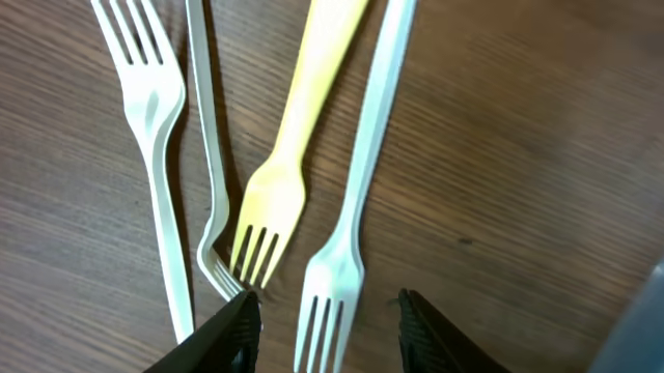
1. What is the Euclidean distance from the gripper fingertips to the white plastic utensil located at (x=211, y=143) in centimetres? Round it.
9 cm
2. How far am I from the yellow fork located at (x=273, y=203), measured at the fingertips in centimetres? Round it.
7 cm
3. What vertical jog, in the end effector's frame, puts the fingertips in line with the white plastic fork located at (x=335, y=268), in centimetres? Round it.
down 3 cm
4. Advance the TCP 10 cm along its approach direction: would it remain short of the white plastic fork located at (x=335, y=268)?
no
